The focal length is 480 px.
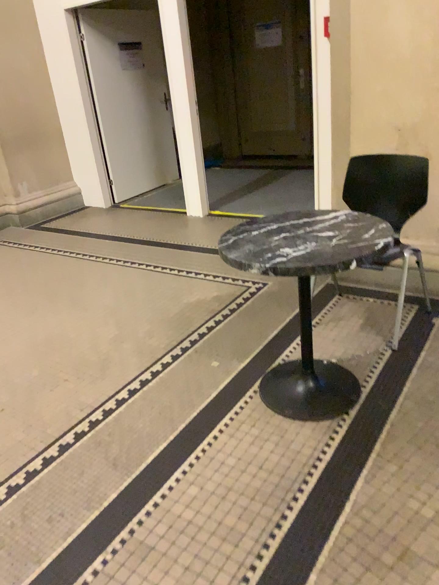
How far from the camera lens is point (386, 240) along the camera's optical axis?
166 centimetres

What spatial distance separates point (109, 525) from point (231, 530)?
0.39 m

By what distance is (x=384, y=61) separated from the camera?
2525mm

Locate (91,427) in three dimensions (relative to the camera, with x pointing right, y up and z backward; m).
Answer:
(-0.53, -0.59, -2.03)

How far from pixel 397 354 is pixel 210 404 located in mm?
922

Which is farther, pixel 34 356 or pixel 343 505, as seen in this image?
pixel 34 356

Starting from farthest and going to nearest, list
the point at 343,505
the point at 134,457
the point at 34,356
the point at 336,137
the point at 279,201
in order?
the point at 279,201 > the point at 336,137 > the point at 34,356 > the point at 134,457 > the point at 343,505

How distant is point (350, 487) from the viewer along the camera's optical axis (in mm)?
1605

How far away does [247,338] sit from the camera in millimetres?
2549

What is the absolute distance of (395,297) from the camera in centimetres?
281

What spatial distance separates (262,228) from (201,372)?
0.81 metres

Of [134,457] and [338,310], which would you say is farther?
[338,310]

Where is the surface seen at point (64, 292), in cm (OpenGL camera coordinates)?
(-108, -4, -338)

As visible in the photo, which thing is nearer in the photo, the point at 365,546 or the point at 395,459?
the point at 365,546

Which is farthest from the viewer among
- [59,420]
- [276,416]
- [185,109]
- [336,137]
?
[185,109]

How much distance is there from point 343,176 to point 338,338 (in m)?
1.16

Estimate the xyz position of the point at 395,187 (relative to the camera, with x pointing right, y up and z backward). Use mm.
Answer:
(903, 503, -2469)

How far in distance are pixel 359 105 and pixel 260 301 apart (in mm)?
1235

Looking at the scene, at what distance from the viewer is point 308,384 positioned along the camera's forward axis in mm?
2105

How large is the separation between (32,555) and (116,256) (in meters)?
2.69

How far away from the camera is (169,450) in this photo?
6.08 feet

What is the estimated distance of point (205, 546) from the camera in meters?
1.46

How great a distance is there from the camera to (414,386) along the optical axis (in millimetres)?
2039
